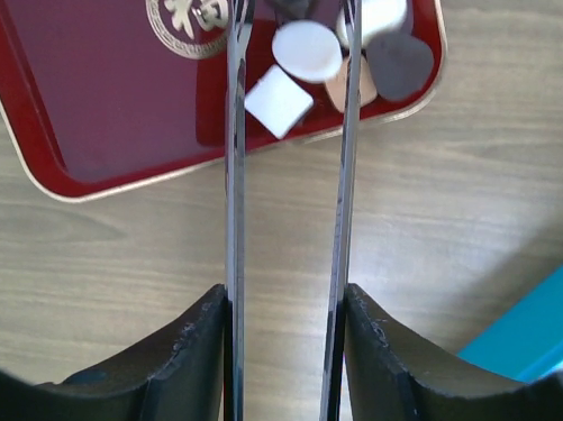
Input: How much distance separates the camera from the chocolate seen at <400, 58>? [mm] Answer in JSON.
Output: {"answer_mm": 217}
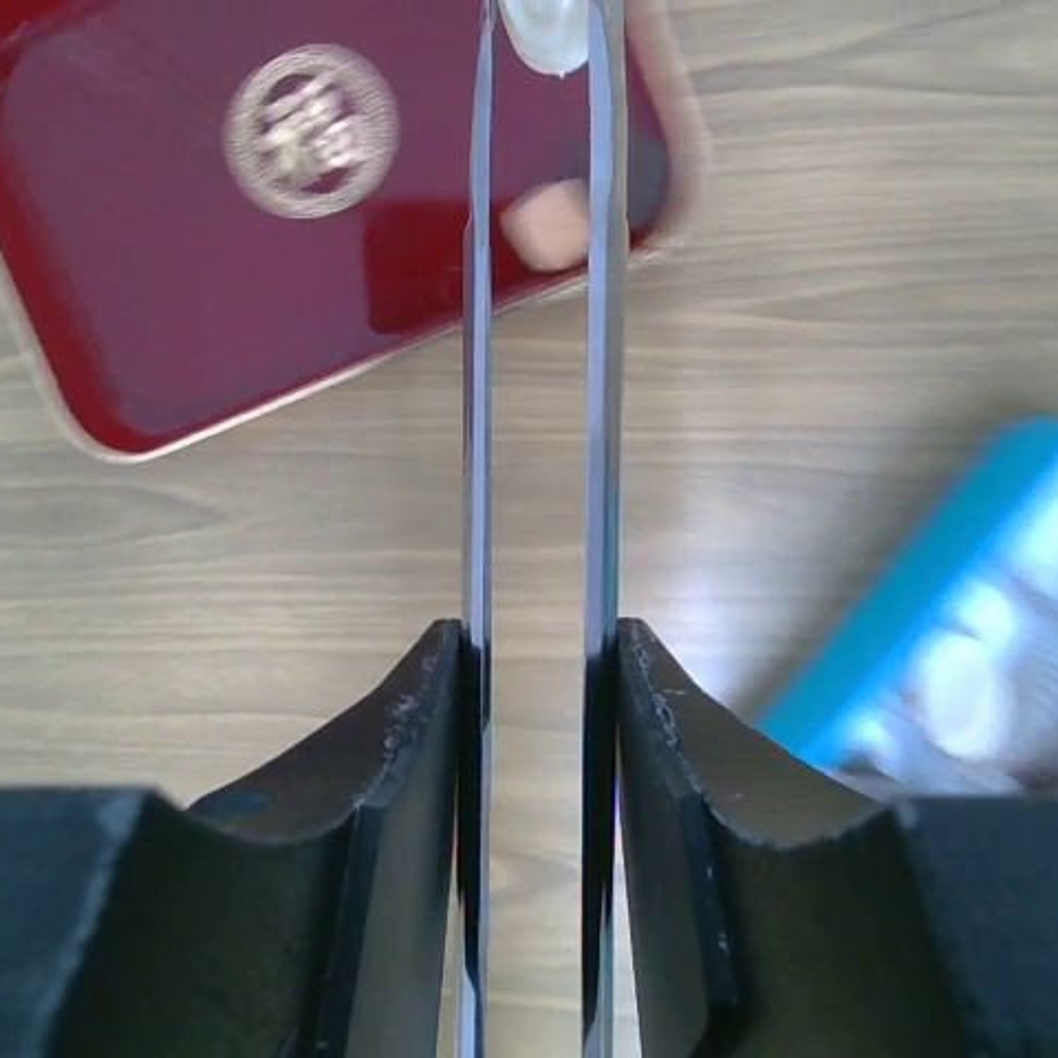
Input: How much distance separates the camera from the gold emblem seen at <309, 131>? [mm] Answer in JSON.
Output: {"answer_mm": 297}
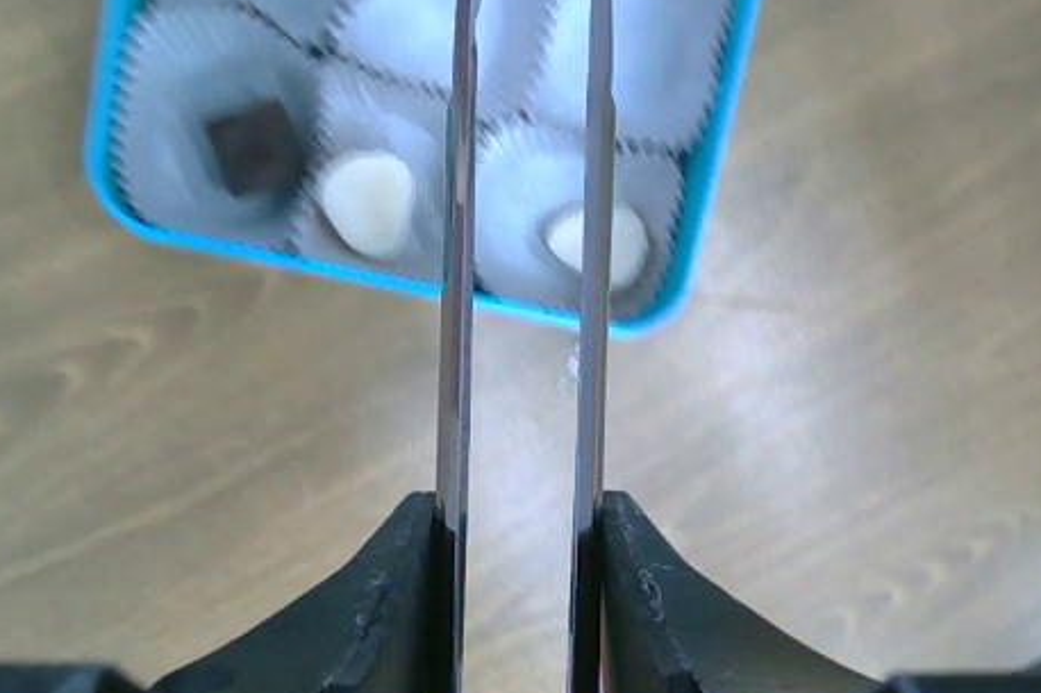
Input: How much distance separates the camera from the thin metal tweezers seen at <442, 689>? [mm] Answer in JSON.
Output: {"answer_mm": 130}
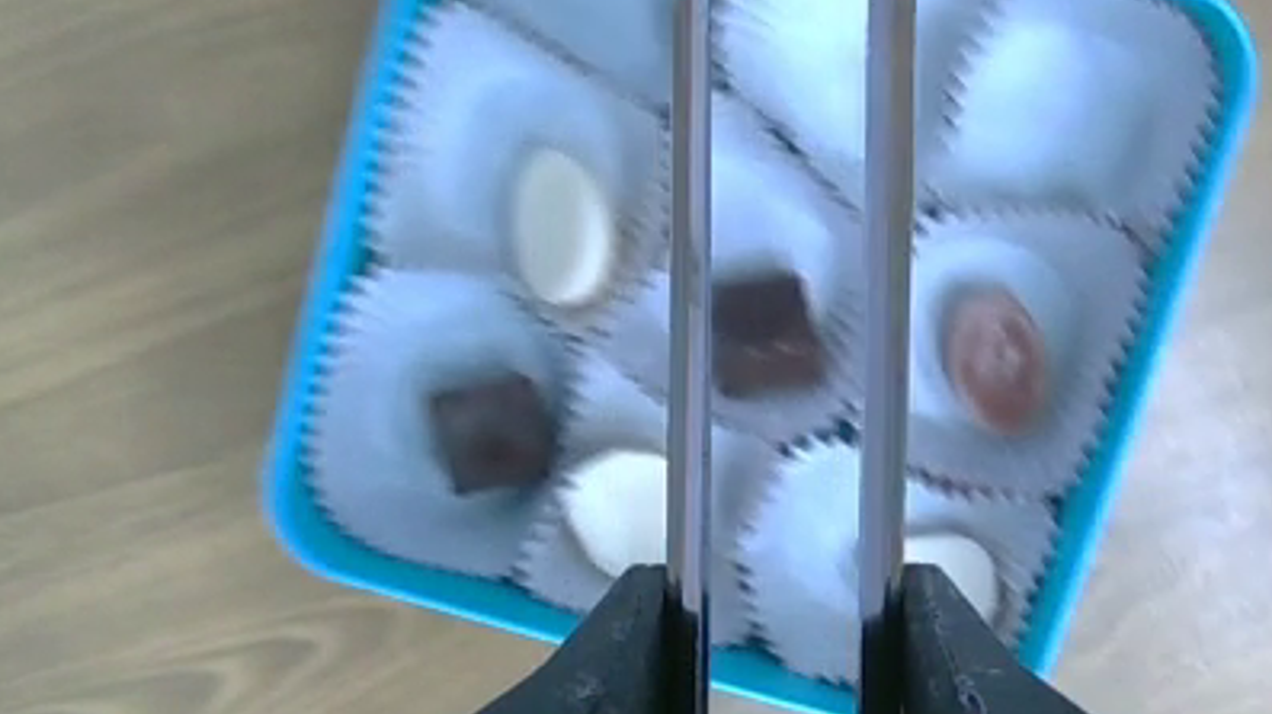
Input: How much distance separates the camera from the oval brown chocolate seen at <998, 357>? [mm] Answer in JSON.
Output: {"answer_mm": 315}
